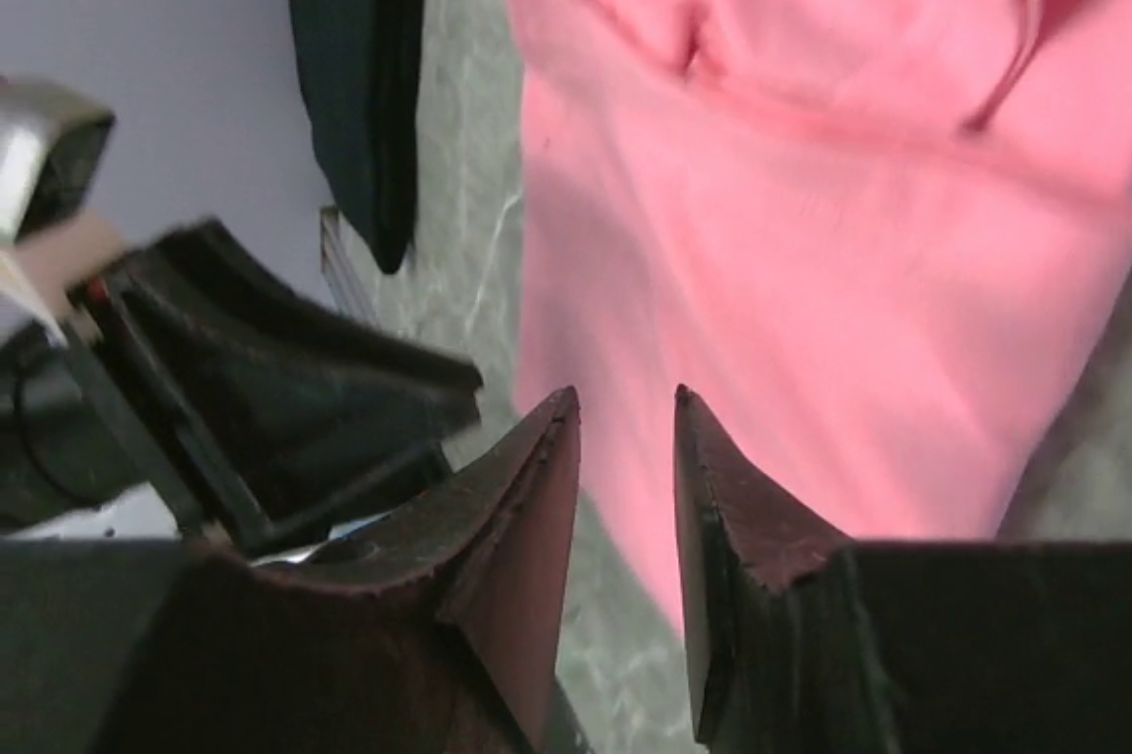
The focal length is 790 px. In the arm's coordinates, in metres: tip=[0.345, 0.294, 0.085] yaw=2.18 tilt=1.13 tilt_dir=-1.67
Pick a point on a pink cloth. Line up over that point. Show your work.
Pink cloth: pixel (850, 84)
Going straight down, the gripper lands at: (862, 355)
Error right in the picture ≈ -0.006 m
Error up in the picture ≈ 0.061 m
Picture right, in the arm's axes = (cos(yaw), sin(yaw)) = (cos(2.18), sin(2.18)) = (-0.572, 0.820)
Picture up, in the arm's axes = (-sin(yaw), cos(yaw)) = (-0.820, -0.572)
Move = error right × picture right + error up × picture up = -0.006 × (-0.572, 0.820) + 0.061 × (-0.820, -0.572) = (-0.047, -0.040) m
Target = tip + move = (0.345, 0.294) + (-0.047, -0.040) = (0.298, 0.254) m
Distance to move = √((-0.047)² + (-0.040)²) = 0.062 m
Already lined up (within 0.02 m)? 0.062 ≥ 0.02, so no
